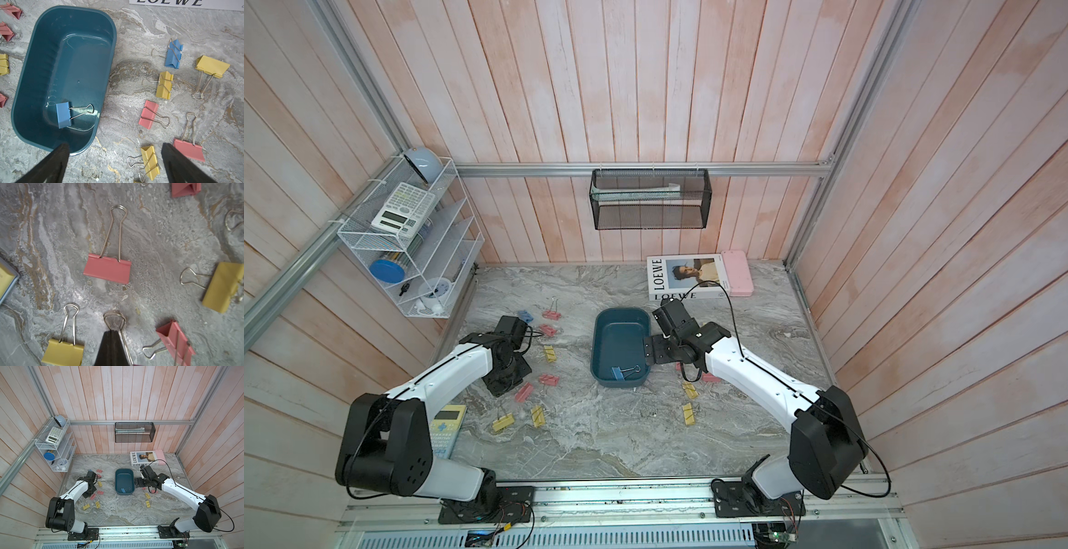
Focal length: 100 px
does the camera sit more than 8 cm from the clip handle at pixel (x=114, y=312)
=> yes
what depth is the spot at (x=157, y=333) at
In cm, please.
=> about 14.2 cm
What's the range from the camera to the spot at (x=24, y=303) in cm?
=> about 12.6 cm
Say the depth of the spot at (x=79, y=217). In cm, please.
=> about 11.4 cm
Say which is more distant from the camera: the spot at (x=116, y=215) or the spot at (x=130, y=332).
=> the spot at (x=130, y=332)
